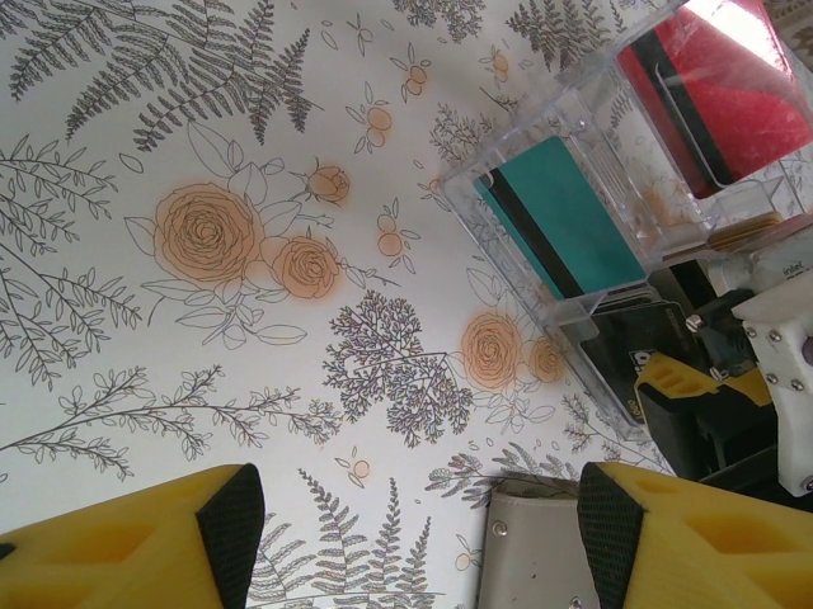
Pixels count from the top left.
<question>right or left: gripper position relative to the teal credit card at x=579, y=259 in the photo?</question>
<answer>left</answer>
<question>Which horizontal direction in the frame should the gripper slide to line up with the card holder at x=535, y=558?</question>
<answer>right</answer>
<question>Would moving right or moving left take the gripper away from the black VIP card at x=633, y=333?</question>
<answer>left</answer>
<question>For moving the black VIP card at x=633, y=333 to the card holder at x=535, y=558, state the direction in the image: up or down.</question>
<answer>down</answer>
<question>Compared to the card holder at x=535, y=558, which way vertically is the teal credit card at x=579, y=259 in the image, down or up?</question>
<answer>up</answer>
